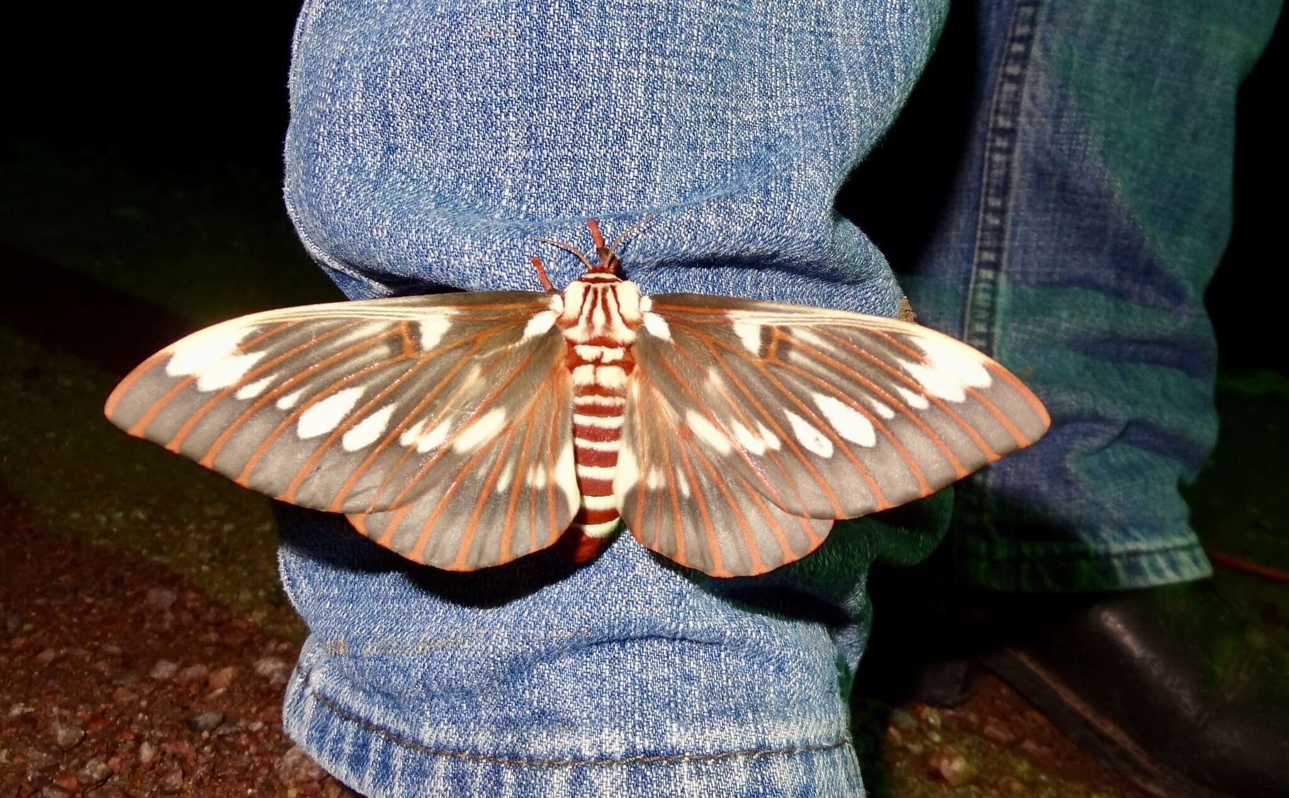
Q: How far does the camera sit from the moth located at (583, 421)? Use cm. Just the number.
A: 24.6
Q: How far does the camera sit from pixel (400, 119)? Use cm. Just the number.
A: 25.3
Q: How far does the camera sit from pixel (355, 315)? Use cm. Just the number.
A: 23.8
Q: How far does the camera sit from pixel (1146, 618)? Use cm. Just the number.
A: 36.6
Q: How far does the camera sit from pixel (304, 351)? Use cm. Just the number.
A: 23.8
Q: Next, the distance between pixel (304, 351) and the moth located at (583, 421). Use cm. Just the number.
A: 4.3
